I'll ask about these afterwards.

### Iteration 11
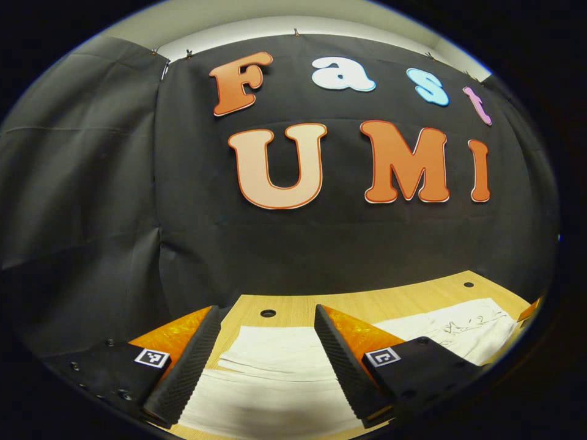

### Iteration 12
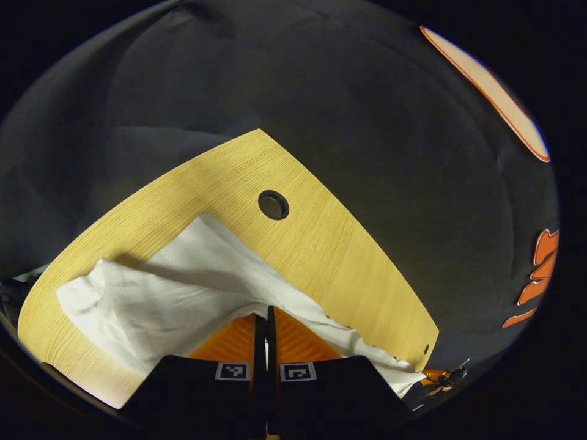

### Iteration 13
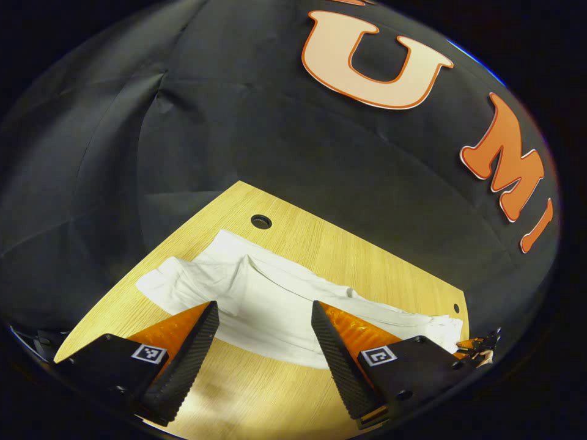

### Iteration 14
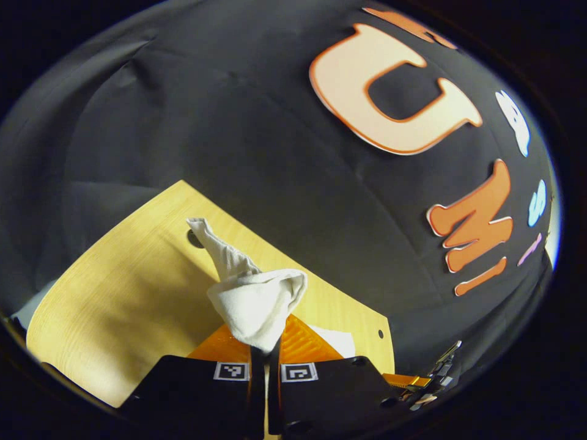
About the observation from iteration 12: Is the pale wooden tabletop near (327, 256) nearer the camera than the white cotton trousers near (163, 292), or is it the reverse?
white cotton trousers
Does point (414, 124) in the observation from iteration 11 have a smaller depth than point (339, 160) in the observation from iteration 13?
No
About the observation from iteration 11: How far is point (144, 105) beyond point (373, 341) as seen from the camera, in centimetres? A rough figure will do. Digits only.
40
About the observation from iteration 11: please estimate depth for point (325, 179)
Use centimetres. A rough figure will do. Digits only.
65
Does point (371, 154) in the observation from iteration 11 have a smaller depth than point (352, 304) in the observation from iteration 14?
Yes
